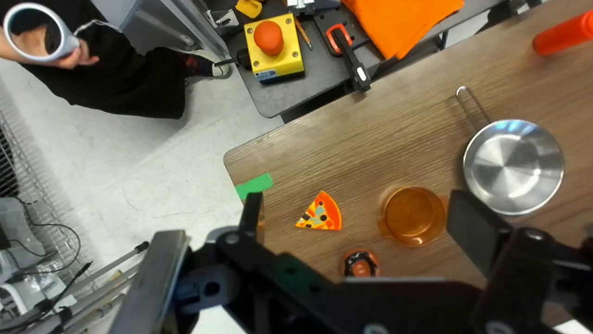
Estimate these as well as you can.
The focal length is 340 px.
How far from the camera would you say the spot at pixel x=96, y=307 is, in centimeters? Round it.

99 centimeters.

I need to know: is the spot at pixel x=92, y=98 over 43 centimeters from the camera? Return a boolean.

True

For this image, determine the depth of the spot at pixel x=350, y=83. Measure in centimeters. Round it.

56 centimeters.

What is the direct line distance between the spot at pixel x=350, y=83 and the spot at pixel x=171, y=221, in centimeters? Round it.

98 centimeters.

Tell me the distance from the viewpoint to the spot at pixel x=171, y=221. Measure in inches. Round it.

50 inches.

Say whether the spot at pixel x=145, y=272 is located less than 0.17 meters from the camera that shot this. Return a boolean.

True

